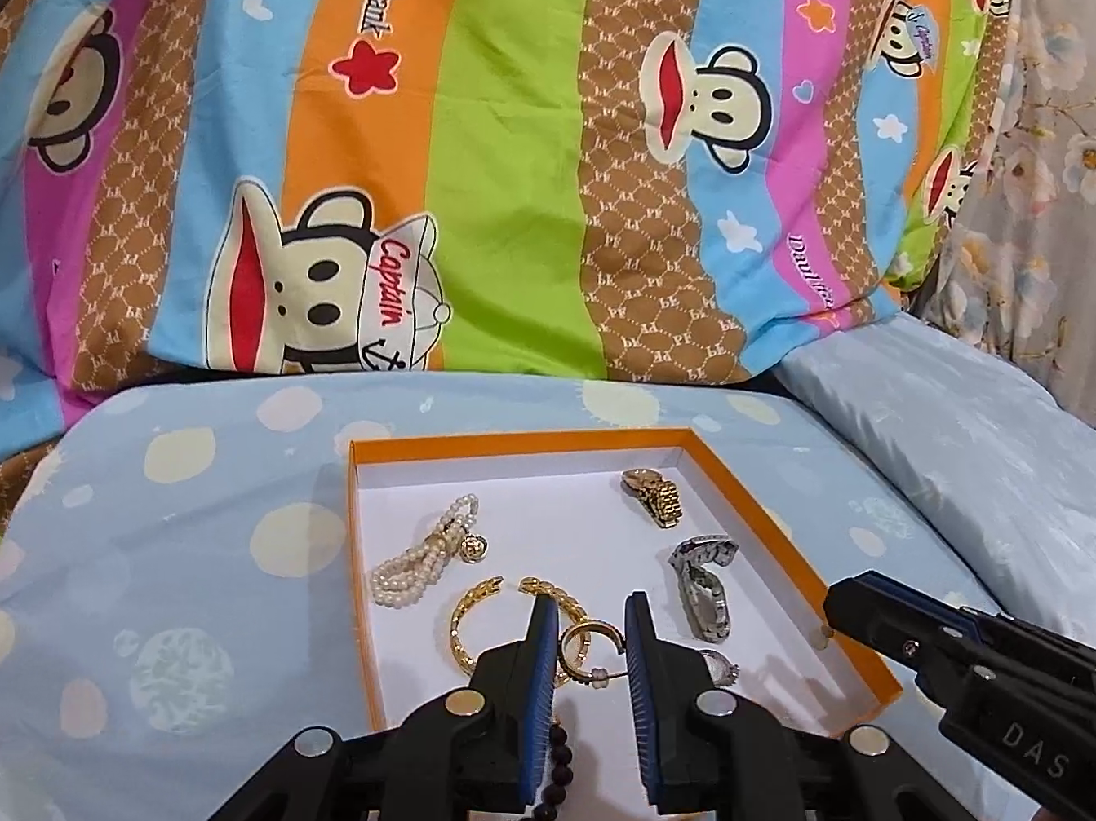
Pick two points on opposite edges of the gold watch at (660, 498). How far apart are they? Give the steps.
Real span ≈ 4.1 cm
Opposite edges: (632, 469), (680, 519)
Span in pixels = √((680 - 632)² + (519 - 469)²) = 69 px
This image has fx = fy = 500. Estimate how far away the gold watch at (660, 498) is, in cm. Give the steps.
Depth = focal length · real span / span in pixels = 500 · 4.1 / 69 = 29.7 cm
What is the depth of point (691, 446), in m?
0.31
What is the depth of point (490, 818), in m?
0.14
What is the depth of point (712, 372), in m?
0.45
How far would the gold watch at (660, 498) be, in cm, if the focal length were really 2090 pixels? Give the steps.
Depth = focal length · real span / span in pixels = 2090 · 4.1 / 69 = 124.2 cm
